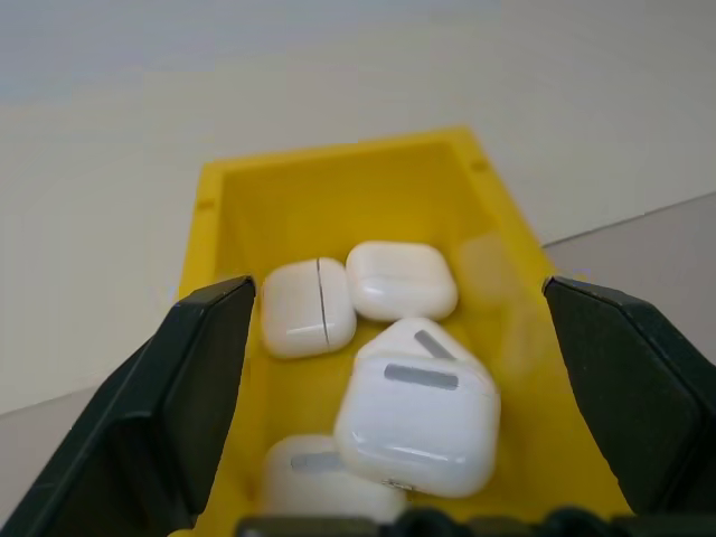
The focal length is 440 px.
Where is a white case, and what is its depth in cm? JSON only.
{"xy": [418, 418], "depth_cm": 13.5}
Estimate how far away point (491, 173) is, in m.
0.168
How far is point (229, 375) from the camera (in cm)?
8.1
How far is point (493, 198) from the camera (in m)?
0.158
